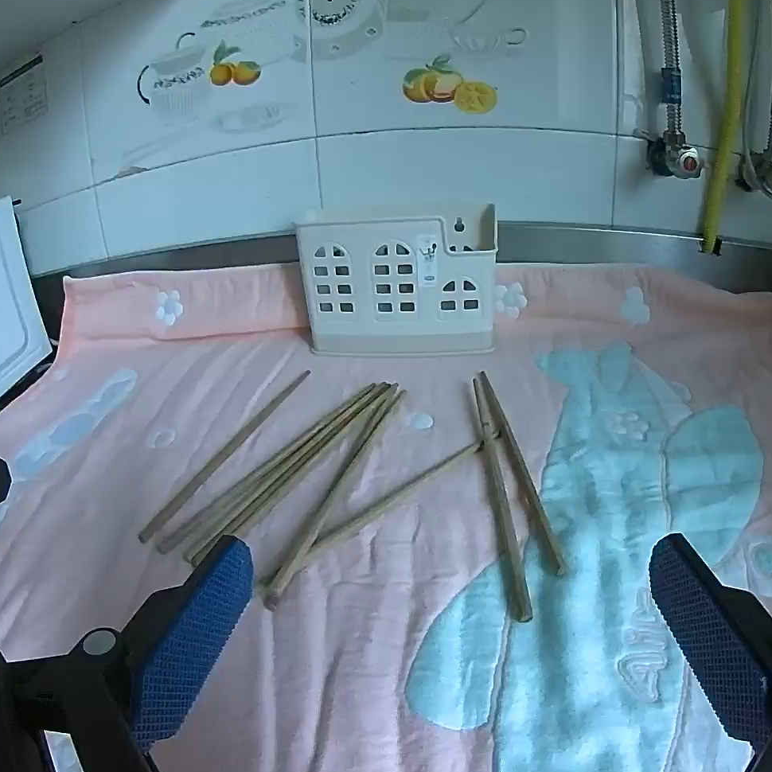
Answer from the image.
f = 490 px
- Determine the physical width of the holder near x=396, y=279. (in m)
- I'd estimate 0.185 m.
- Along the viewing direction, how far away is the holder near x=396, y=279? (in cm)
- 45.3 cm, roughly.
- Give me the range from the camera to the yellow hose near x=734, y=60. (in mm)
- Maybe 353 mm.
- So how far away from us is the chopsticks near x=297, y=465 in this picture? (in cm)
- 34.8 cm from the camera.
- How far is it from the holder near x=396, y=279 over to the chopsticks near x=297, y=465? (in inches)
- Roughly 8.0 in.
